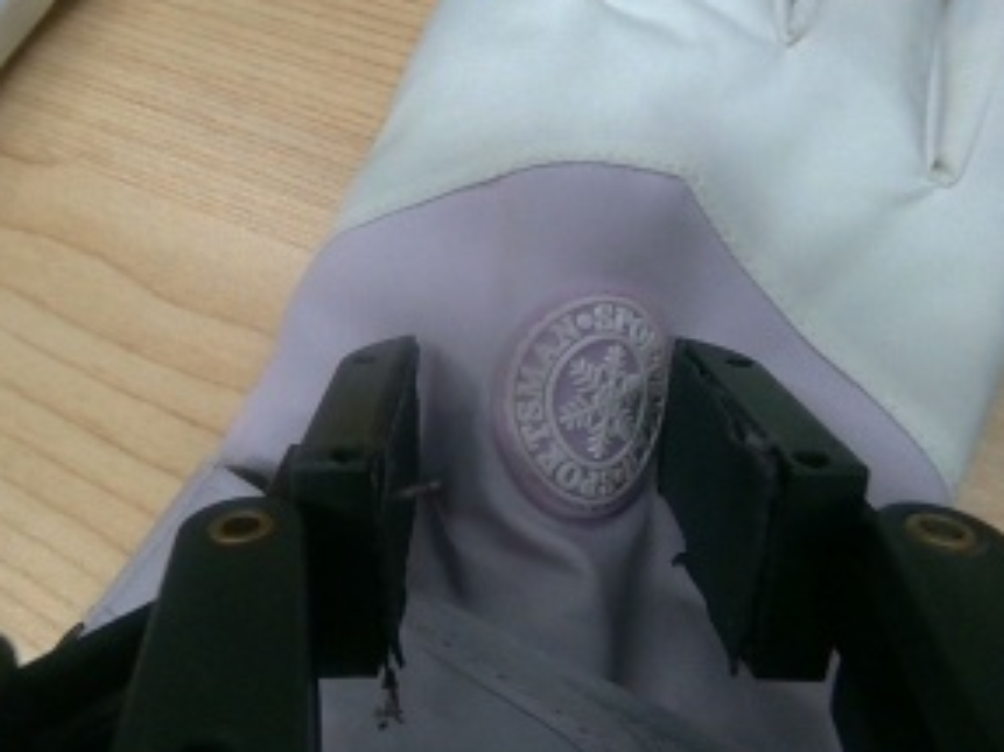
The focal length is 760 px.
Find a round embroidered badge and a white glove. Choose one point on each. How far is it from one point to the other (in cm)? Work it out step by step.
Round embroidered badge: pixel (589, 362), depth ≈ 9.6 cm
White glove: pixel (722, 152), depth ≈ 10.7 cm
Difference in the image plane ≈ 3.6 cm
Depth difference = 10.7 - 9.6 = 1.1 cm
Total distance = sqrt(difference in the image plane^2 + depth difference^2) = sqrt(3.6^2 + 1.1^2) = 3.8 cm
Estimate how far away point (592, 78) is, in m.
0.109
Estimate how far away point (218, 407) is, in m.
0.137
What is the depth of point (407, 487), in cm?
8.7
